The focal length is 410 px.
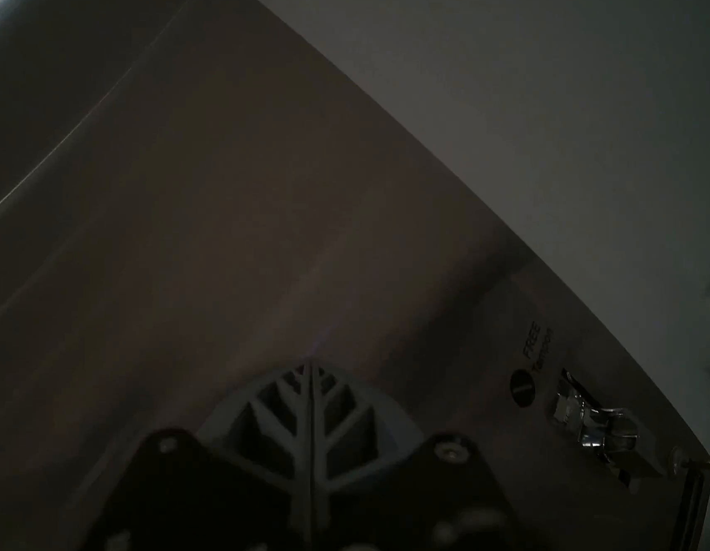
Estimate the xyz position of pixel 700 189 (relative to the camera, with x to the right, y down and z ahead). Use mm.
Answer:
(343, -81, 368)

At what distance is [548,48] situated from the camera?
1.054 feet

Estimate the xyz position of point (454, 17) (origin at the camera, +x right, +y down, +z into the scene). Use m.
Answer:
(0.081, -0.199, 0.298)

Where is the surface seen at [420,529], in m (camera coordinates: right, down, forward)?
(0.011, 0.040, 0.063)

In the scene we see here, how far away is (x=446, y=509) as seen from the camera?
0.220ft

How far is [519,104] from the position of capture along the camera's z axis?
1.031ft

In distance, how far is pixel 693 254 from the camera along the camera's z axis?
379 mm

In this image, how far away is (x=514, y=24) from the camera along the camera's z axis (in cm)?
31.2

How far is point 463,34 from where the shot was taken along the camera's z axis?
0.300m

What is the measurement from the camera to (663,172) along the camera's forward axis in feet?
1.160

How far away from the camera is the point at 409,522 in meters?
0.064

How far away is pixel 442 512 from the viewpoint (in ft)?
0.217
